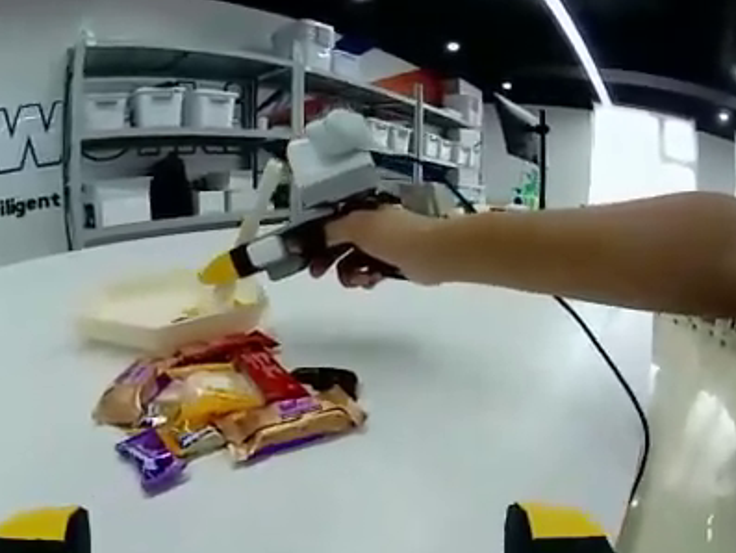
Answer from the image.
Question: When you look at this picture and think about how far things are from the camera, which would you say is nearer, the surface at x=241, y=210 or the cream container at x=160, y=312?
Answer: the cream container at x=160, y=312

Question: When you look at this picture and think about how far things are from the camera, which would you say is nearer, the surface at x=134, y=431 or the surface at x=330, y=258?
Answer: the surface at x=134, y=431

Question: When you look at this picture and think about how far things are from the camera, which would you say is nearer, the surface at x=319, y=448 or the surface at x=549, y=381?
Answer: the surface at x=319, y=448

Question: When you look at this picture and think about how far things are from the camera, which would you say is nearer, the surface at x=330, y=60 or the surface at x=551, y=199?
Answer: the surface at x=330, y=60

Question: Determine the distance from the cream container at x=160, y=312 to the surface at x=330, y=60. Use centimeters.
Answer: 299.6 cm

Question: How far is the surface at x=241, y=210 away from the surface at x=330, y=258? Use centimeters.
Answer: 253.6 cm

